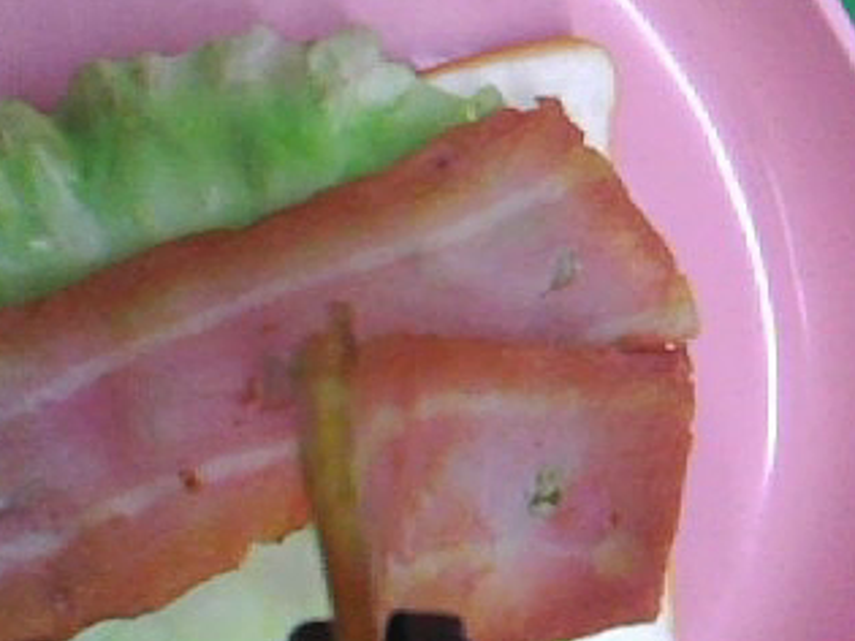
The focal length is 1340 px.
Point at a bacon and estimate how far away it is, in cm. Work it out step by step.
Position in the image: (31, 473)
Edges: (132, 259), (241, 558)
Size in the image = sqrt((241 - 132)^2 + (558 - 259)^2) = 318 px
Actual size: about 4.3 cm
Distance from the camera = focal length * actual size / size in the image = 1340 * 4.3 / 318 = 18.1 cm
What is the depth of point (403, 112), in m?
0.19
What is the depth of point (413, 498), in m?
0.19
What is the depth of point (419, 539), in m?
0.19
